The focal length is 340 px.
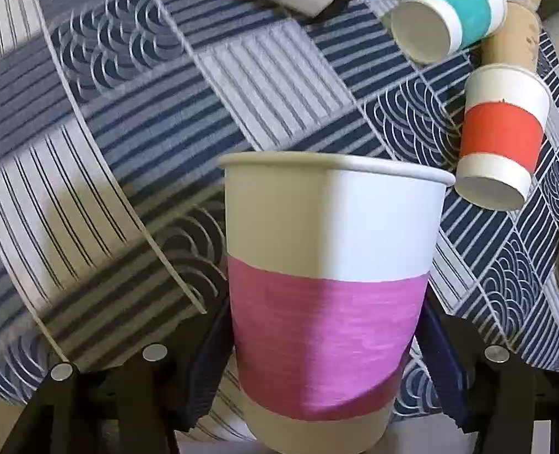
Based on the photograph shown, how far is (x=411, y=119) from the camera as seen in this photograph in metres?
0.22

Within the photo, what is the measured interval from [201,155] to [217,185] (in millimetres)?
18

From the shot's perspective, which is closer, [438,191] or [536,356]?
[438,191]

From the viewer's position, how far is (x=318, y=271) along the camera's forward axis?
0.245 feet

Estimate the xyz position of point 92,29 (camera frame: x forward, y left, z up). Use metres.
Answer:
(0.158, 0.119, 0.114)

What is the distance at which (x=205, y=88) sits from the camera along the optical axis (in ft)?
0.58

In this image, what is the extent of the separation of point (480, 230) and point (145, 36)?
0.27 metres

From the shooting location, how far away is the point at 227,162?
0.09 meters

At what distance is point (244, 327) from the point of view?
91 mm

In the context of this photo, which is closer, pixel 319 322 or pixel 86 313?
pixel 319 322

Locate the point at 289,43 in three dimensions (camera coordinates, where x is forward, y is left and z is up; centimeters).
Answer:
(19.7, -0.4, 11.8)

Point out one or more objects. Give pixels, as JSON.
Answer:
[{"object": "pink band", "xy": [327, 302]}]

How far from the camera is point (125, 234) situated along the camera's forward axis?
15.3 centimetres

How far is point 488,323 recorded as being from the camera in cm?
21.1

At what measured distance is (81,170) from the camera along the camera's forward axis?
15.0 cm

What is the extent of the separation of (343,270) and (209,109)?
13.6 centimetres

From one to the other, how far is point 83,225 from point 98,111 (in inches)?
2.38

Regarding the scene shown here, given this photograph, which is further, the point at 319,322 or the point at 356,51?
the point at 356,51
